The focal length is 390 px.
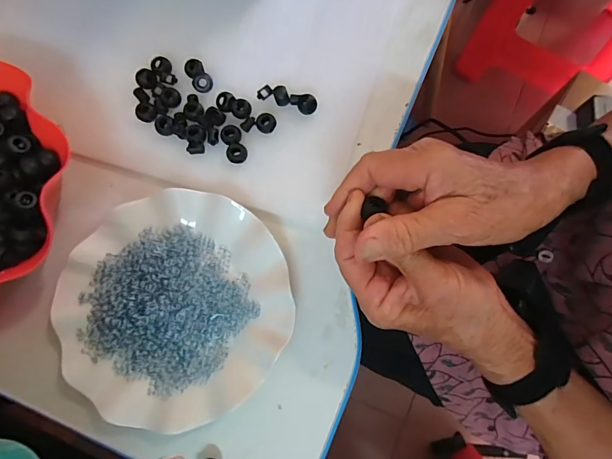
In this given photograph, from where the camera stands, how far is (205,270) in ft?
1.115

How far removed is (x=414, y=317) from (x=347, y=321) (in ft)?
0.316

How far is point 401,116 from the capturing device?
356 mm

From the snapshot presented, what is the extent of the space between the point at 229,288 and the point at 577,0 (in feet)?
4.335

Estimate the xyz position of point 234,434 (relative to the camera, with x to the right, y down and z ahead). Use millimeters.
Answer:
(-56, 163, 324)

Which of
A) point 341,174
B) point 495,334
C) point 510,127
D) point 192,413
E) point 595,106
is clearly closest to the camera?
point 495,334

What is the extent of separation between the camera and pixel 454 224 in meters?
0.211

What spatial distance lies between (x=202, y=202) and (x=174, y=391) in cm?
15.2

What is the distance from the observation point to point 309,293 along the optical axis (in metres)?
0.337

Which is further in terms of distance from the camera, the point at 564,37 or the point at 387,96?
the point at 564,37

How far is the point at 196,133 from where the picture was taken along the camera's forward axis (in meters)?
0.354

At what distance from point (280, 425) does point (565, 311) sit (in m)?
0.262

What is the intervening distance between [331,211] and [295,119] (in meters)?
0.129

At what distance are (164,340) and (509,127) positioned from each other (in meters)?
0.994

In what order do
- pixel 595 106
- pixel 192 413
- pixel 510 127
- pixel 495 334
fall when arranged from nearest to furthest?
1. pixel 495 334
2. pixel 192 413
3. pixel 595 106
4. pixel 510 127

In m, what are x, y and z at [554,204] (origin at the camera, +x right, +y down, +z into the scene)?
(0.150, -0.015, 0.222)

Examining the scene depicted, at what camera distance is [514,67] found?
2.914ft

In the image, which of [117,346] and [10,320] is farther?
[10,320]

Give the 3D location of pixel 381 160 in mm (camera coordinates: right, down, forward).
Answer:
(47, -42, 235)

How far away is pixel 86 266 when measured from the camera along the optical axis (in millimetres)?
341

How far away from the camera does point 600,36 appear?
1.044 m

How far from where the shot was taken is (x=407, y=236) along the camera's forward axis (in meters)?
0.219
